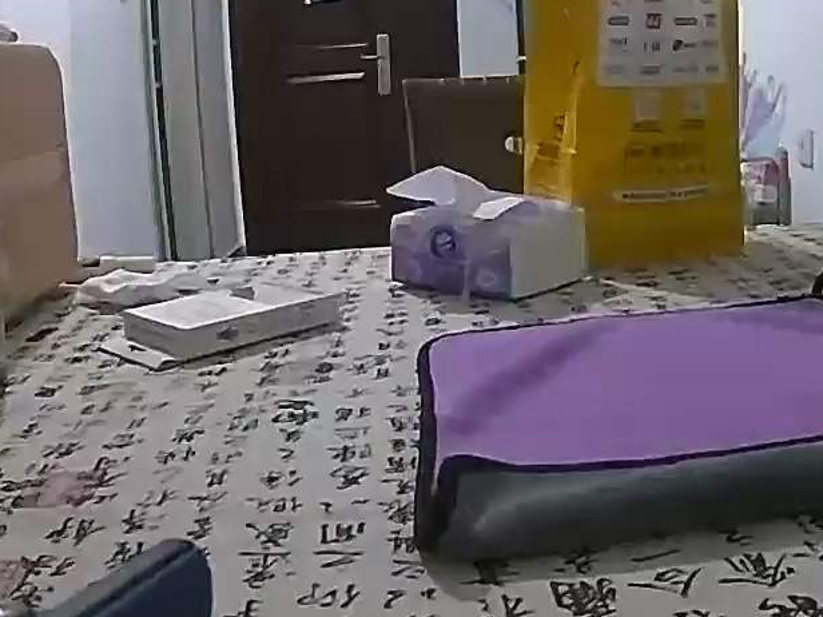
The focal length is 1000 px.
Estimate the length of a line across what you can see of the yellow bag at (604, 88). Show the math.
Real size ≈ 19.1 cm
Edge pixels: (525, 91), (737, 85)
Size in pixels = √((737 − 525)² + (91 − 85)²) = 212 px
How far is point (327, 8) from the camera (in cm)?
477.1
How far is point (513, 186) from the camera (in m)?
1.53
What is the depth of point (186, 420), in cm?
51.3
